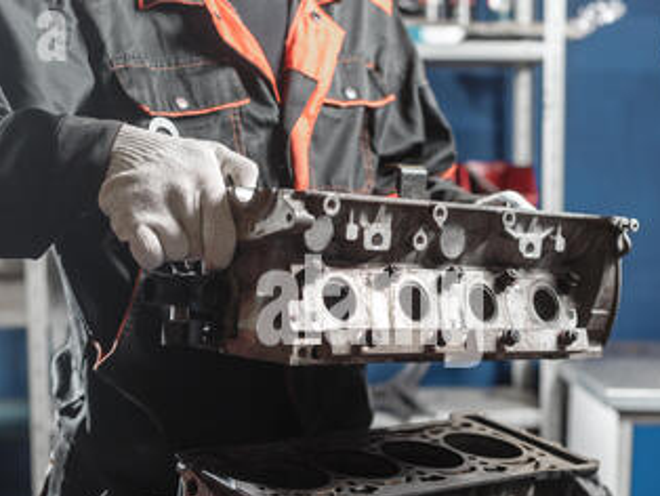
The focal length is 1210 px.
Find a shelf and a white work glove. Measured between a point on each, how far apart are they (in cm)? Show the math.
Shelf: at (484, 53), depth ~ 214.6 cm
White work glove: at (173, 198), depth ~ 100.5 cm
Gap across the image ~ 53.5 cm
Depth gap = 214.6 - 100.5 = 114.1 cm
Distance = sqrt(gap across the image**2 + depth gap**2) = sqrt(53.5**2 + 114.1**2) = 126.0 cm
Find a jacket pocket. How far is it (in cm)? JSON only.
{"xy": [188, 97], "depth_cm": 125.5}
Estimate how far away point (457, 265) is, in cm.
111.1
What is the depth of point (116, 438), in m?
1.279
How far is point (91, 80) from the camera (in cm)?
121.8
